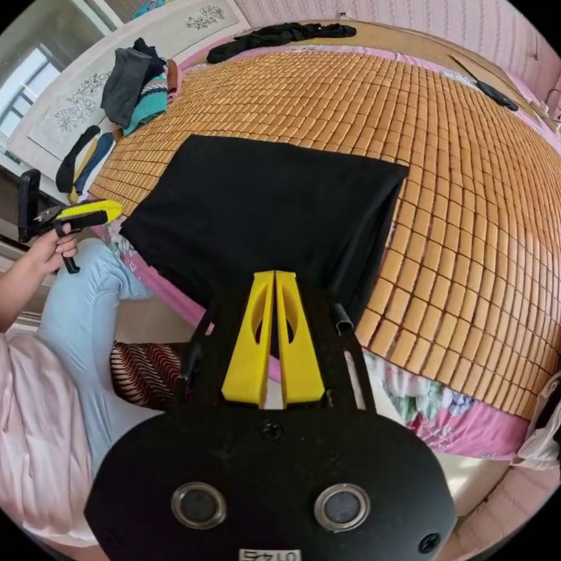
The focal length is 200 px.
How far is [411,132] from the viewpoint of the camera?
260 millimetres

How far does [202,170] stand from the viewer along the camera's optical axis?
1.092 feet

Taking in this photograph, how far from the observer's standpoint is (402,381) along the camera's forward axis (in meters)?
0.19

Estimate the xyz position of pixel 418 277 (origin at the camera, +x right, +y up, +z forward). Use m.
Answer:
(0.169, 0.002, 0.214)

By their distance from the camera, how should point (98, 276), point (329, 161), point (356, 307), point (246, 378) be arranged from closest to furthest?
point (246, 378), point (356, 307), point (329, 161), point (98, 276)

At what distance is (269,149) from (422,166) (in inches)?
10.29

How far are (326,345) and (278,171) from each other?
29.3 cm

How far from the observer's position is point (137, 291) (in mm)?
525

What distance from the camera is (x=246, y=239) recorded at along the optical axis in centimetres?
27.4

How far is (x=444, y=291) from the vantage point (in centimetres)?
20.0

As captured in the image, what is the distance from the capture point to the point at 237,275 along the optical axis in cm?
26.5

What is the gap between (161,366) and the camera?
1.310ft

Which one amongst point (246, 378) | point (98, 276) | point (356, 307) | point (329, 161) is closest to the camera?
point (246, 378)

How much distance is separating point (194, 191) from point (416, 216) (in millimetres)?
365

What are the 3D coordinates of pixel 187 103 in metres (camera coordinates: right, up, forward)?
(-0.315, 0.606, 0.475)

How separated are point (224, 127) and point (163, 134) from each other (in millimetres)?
255

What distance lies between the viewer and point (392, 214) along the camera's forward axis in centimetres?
22.9

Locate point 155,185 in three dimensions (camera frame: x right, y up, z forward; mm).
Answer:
(-290, 219, 378)

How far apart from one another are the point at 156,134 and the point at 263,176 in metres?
0.50

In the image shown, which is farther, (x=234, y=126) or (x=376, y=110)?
(x=234, y=126)

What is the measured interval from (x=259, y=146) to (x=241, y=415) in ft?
1.28

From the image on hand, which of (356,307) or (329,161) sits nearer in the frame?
(356,307)

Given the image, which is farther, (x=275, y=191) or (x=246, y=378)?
(x=275, y=191)
